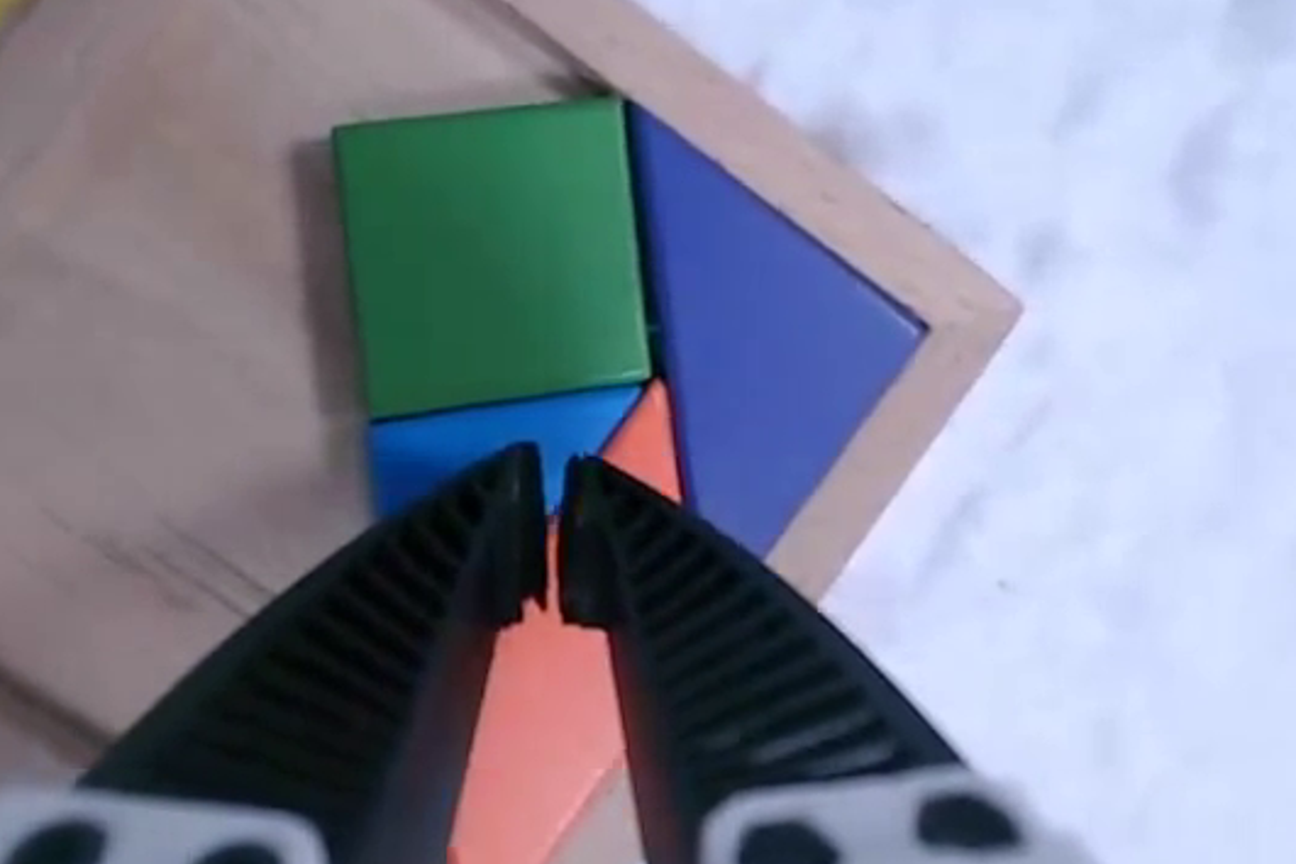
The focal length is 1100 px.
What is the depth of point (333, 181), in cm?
13.8
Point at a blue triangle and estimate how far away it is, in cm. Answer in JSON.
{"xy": [782, 350], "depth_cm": 13.8}
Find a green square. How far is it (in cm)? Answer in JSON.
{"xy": [489, 218], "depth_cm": 13.3}
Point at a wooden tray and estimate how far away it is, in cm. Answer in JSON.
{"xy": [81, 411], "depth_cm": 13.5}
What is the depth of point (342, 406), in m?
0.139
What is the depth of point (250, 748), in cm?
8.5
